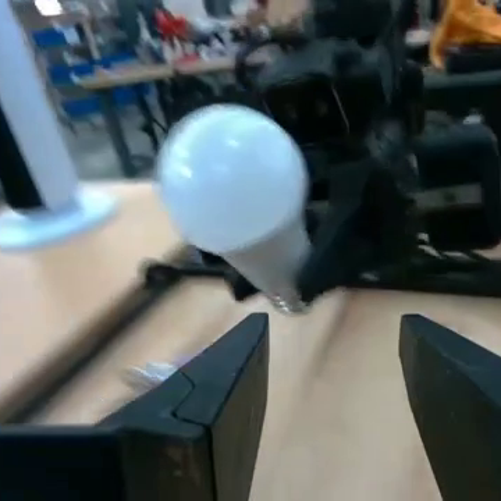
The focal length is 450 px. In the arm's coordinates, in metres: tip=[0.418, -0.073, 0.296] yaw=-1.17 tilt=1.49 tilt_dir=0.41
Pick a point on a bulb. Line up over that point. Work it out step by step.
Bulb: at (233, 173)
Where the gripper would land: below the image
Offset right in the image ~ -0.029 m
Offset up in the image ~ 0.064 m
Image right, in the arm's axes = (cos(yaw), sin(yaw)) = (cos(-1.17), sin(-1.17)) = (0.390, -0.921)
Image up, in the arm's axes = (-sin(yaw), cos(yaw)) = (0.921, 0.390)
Move = offset right * image right + offset up * image up = -0.029 * (0.390, -0.921) + 0.064 * (0.921, 0.390) = (0.048, 0.052) m
Goal = tip + move = (0.418, -0.073) + (0.048, 0.052) = (0.466, -0.021) m
Distance to move = sqrt(0.048**2 + 0.052**2) = 0.071 m
Lined up before the move (within 0.02 m)? 0.071 >= 0.02, so no
